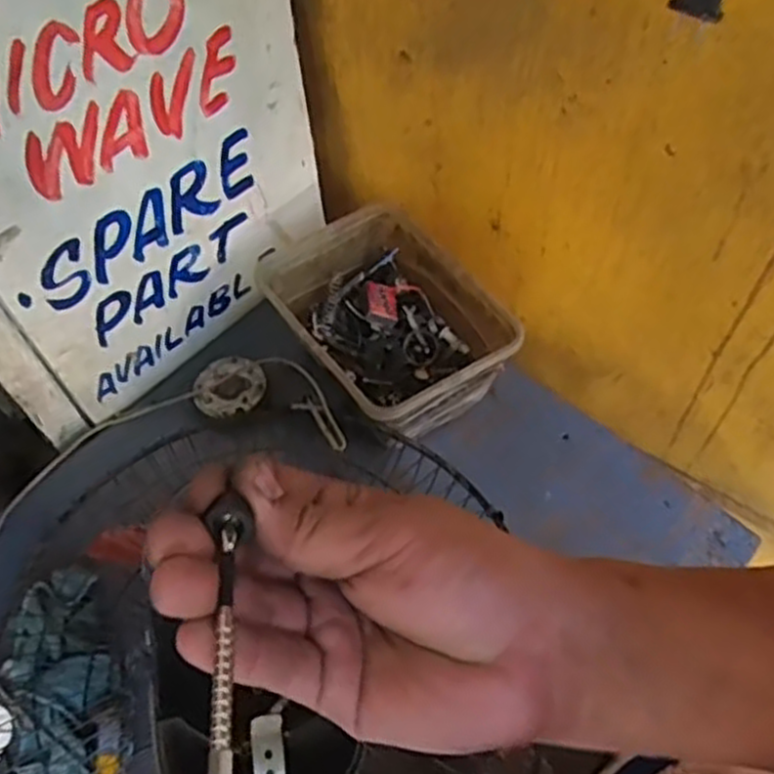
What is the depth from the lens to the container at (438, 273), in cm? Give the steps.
Edge pixels: (306, 236), (474, 404)
True span across the view ≈ 28.0 cm
Span in the image = √((474 - 306)² + (404 - 236)²) = 238 px
Focal length ≈ 770 px
Depth = focal length · true span / span in the image = 770 · 28.0 / 238 = 90.6 cm
